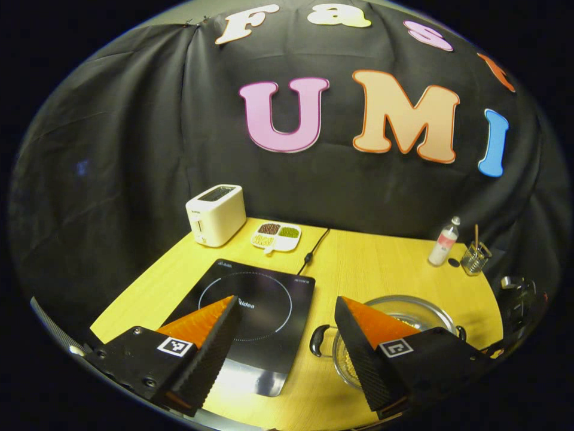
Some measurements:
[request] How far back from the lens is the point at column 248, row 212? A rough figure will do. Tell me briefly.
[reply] Measured from the camera, the point at column 248, row 212 is 72 centimetres away.
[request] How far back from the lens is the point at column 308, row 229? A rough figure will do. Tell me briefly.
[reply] Measured from the camera, the point at column 308, row 229 is 67 centimetres away.
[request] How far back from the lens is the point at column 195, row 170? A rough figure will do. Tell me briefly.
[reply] Measured from the camera, the point at column 195, row 170 is 68 centimetres away.
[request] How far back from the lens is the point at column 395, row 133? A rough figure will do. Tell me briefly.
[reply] Measured from the camera, the point at column 395, row 133 is 43 centimetres away.
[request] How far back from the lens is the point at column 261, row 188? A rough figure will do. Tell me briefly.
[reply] Measured from the camera, the point at column 261, row 188 is 65 centimetres away.
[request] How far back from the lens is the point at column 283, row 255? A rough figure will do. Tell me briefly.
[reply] Measured from the camera, the point at column 283, row 255 is 55 centimetres away.
